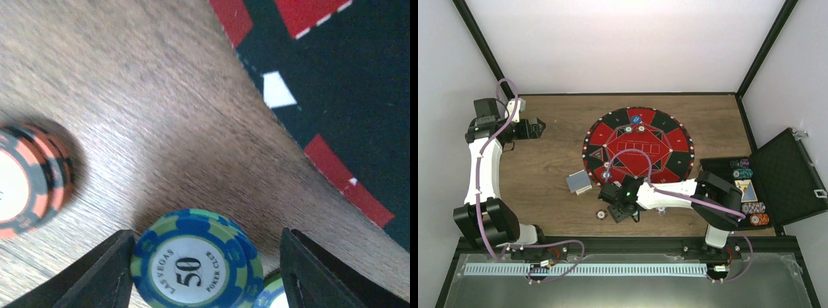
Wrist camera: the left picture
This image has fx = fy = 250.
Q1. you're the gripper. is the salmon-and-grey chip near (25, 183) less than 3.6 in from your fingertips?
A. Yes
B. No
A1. A. Yes

